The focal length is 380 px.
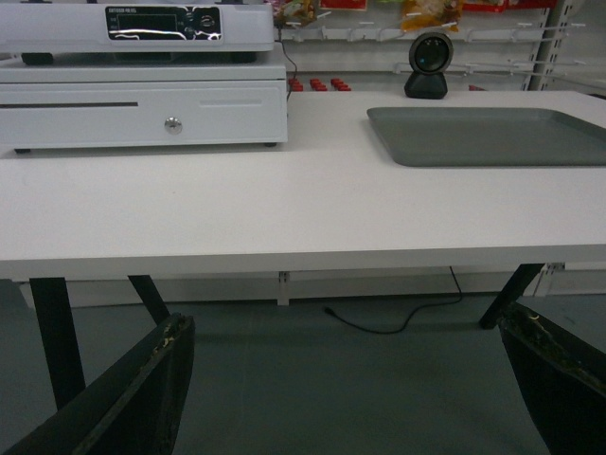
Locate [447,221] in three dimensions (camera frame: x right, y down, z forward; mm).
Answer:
(137, -12, 374)

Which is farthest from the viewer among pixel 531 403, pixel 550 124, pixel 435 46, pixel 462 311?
pixel 462 311

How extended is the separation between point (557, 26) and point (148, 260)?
1.59m

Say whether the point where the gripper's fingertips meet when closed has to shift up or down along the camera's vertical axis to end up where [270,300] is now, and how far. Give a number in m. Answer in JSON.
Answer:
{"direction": "down", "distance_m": 0.217}

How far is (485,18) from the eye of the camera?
1278 millimetres

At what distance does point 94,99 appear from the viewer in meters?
0.48

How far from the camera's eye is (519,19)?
129.2 centimetres

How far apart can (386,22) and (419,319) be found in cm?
101.5

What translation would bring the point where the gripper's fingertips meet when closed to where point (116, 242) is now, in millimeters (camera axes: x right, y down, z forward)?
(-179, -15, 242)

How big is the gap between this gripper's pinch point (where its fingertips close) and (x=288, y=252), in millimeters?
231

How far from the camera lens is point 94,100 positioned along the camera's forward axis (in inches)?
18.75

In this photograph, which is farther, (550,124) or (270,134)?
(550,124)

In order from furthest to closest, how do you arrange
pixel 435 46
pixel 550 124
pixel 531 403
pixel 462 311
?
pixel 462 311 → pixel 435 46 → pixel 550 124 → pixel 531 403

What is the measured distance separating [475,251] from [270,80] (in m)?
0.33

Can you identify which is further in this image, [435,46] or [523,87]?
[523,87]

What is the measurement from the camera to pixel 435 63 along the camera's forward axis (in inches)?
33.18

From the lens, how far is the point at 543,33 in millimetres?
1331

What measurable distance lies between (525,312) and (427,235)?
26.9 centimetres

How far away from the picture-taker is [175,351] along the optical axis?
88mm

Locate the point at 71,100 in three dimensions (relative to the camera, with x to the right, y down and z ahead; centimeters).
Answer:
(-29.3, -16.6, 47.3)

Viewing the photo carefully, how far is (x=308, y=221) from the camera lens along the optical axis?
375 millimetres

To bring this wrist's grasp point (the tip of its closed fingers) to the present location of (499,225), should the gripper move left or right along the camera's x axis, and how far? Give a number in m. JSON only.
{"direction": "right", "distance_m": 0.178}

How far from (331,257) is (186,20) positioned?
34.3 centimetres

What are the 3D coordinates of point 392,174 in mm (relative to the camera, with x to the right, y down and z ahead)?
(105, -73, 473)

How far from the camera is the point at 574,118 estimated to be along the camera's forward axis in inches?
25.32

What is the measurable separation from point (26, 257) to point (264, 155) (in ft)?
0.98

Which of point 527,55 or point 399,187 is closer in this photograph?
point 399,187
